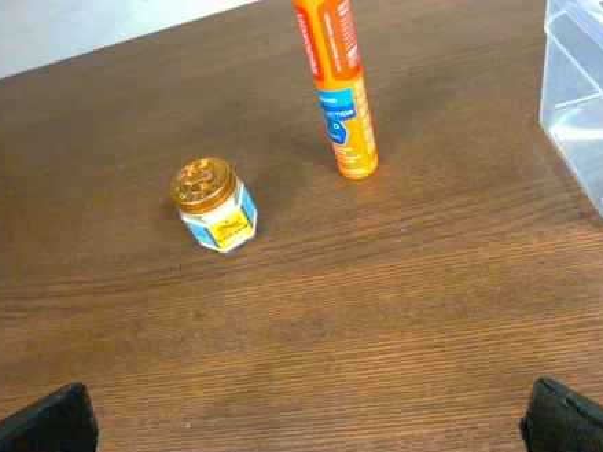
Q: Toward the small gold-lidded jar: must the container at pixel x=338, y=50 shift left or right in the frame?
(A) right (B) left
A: B
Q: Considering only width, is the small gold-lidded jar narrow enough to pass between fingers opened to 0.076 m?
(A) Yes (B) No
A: A
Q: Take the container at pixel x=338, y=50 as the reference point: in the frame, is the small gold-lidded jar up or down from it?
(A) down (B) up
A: A
